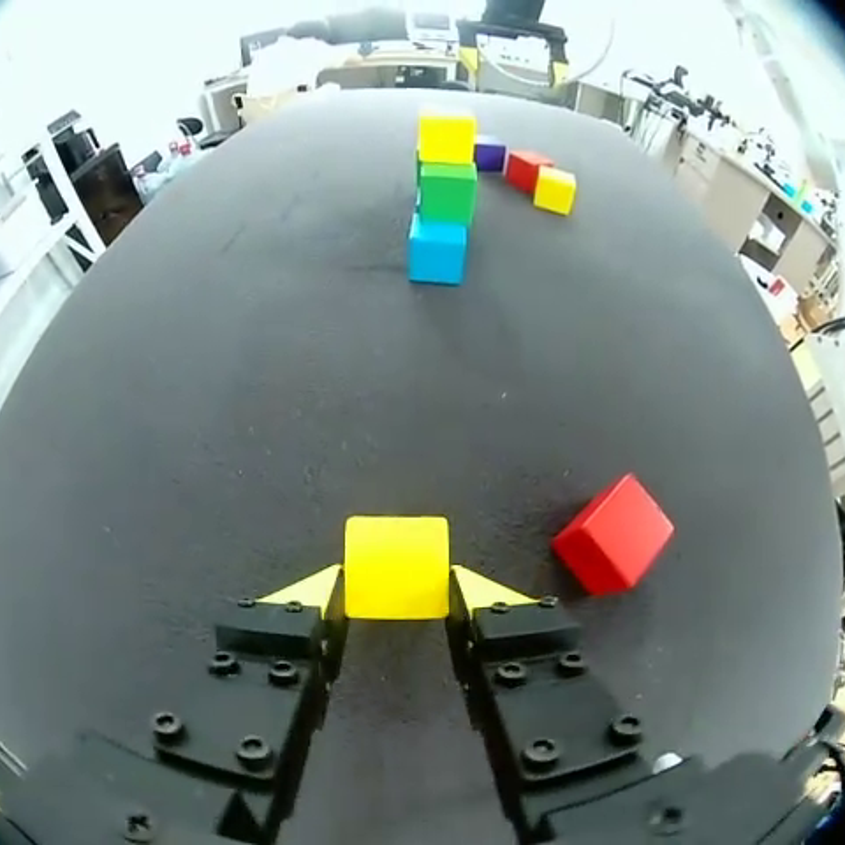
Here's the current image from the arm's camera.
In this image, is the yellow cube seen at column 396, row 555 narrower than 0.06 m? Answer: Yes.
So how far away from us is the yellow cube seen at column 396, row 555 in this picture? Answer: 0.105 m.
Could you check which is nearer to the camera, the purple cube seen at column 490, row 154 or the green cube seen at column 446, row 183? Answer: The green cube.
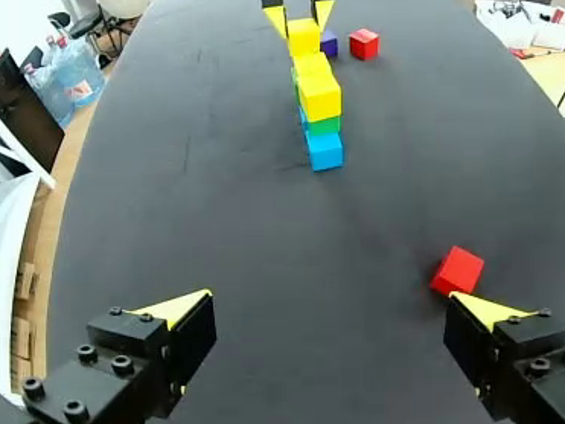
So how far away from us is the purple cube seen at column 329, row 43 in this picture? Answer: 0.412 m.
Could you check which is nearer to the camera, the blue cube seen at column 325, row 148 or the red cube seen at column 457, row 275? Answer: The red cube.
